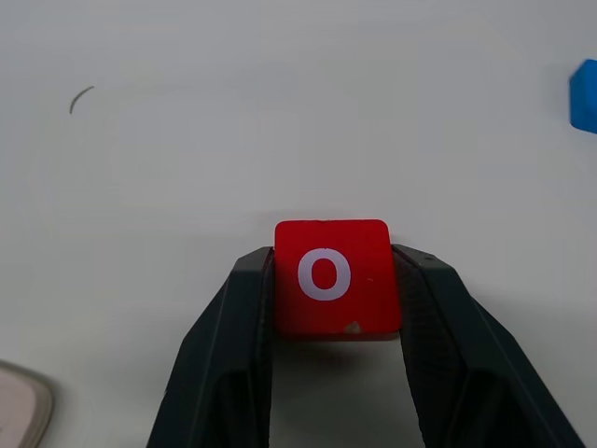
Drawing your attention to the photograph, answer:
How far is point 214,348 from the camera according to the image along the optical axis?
6.2cm

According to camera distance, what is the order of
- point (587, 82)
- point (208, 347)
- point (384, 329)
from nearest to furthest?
point (208, 347) → point (384, 329) → point (587, 82)

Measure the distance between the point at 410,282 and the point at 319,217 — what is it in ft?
0.147

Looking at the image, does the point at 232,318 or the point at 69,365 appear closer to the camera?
the point at 232,318

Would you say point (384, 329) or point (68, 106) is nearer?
point (384, 329)

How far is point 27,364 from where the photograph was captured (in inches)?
3.81

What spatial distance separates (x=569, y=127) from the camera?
13.9 cm

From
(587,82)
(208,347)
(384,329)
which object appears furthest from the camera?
(587,82)

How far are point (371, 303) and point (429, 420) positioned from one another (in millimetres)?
27

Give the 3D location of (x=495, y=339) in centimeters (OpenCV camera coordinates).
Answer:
(3.5, 2.0, 6.3)

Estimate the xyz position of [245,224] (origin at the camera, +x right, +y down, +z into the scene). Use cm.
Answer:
(-1.5, 0.0, 11.7)

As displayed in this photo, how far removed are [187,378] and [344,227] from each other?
0.177ft

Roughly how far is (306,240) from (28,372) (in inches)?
3.18

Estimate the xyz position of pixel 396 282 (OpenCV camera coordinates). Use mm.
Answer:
(25, 15, 90)

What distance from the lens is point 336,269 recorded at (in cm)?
9.2

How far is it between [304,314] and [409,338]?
0.024 meters

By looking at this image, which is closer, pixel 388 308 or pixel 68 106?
pixel 388 308

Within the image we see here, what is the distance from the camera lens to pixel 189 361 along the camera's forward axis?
0.061m

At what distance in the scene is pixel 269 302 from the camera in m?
0.079

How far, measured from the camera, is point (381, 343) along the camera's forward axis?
0.103m

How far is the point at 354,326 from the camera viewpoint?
0.087m

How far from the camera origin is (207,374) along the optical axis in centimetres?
5.9
